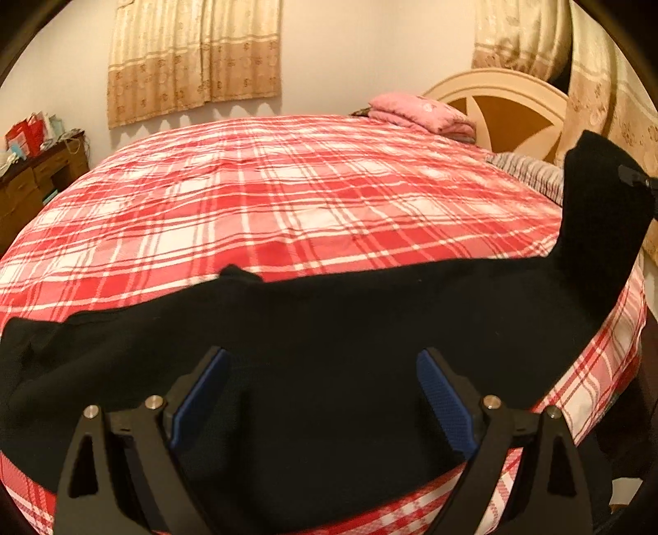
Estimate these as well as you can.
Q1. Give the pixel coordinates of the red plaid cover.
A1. <288, 198>

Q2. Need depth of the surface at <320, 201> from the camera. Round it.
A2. ~32 cm.

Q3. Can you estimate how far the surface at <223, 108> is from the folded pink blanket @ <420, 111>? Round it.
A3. ~158 cm.

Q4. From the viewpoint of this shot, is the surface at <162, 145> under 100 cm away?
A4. Yep.

